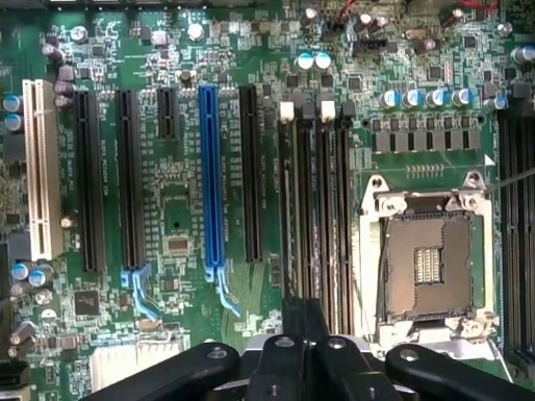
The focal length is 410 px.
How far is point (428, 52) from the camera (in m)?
0.220
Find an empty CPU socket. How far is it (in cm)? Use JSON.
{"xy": [428, 260], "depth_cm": 22.5}
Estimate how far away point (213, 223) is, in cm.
20.7
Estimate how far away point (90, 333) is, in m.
0.210
